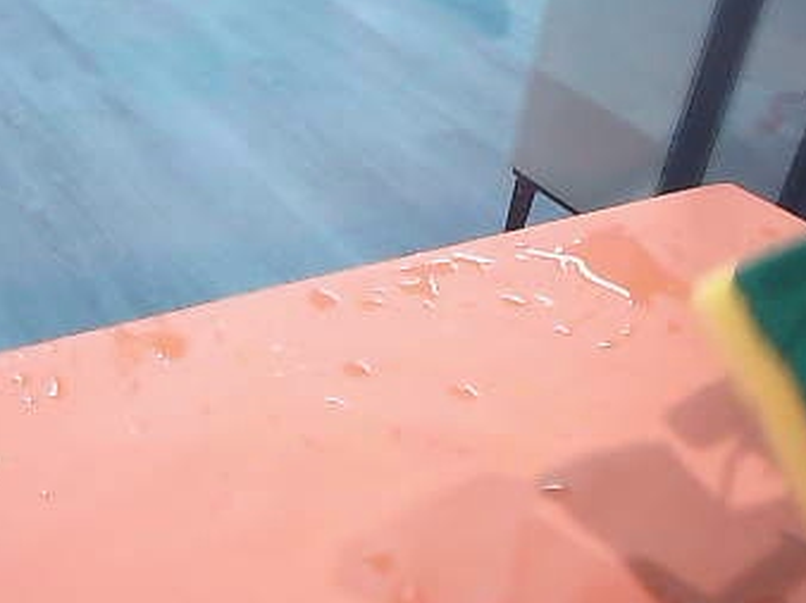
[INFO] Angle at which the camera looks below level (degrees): 31 degrees
